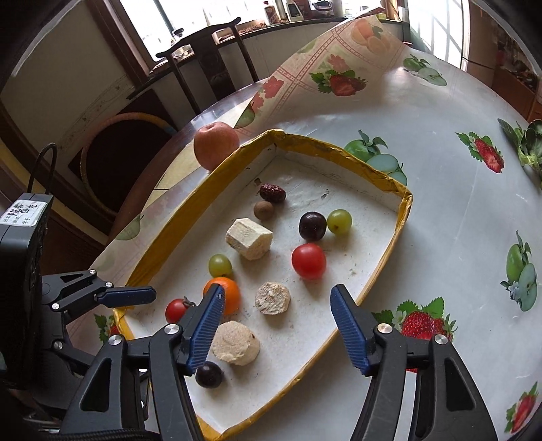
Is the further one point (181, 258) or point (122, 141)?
point (122, 141)

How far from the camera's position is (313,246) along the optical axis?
179 mm

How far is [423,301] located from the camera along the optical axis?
151 millimetres

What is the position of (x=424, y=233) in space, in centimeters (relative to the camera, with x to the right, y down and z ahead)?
(15.2, 0.1, 17.5)

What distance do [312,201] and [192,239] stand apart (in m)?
0.146

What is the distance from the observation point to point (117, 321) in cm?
16.2

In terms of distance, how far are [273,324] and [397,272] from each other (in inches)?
4.90

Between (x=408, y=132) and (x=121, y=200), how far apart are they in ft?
5.373

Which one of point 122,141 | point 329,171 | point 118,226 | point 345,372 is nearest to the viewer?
point 345,372

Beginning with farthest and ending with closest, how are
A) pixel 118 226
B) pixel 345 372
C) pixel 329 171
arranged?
1. pixel 118 226
2. pixel 329 171
3. pixel 345 372

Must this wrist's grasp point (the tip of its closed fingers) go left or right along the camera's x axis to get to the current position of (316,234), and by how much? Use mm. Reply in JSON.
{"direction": "right", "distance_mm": 36}

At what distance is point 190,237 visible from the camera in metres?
0.230

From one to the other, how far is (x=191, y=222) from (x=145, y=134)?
113.3cm

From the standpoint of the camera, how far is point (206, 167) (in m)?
0.284

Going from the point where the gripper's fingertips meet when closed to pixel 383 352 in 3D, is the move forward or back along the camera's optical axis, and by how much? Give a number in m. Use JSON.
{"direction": "back", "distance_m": 0.071}

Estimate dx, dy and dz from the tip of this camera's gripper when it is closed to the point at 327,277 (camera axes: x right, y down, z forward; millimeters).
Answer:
(45, 4, 54)

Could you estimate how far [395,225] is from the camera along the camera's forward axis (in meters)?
0.186

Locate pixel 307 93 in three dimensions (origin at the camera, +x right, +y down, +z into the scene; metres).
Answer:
(0.050, -0.228, 0.284)

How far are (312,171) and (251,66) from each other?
103.7 centimetres

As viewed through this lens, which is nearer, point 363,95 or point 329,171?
point 329,171

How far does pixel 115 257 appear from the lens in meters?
0.230

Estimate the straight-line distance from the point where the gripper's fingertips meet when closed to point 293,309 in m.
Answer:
0.059

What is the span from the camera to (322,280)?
0.602 ft

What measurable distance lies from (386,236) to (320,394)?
0.158m

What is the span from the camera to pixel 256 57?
0.841m

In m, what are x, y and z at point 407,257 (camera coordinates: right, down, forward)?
(0.126, 0.024, 0.173)
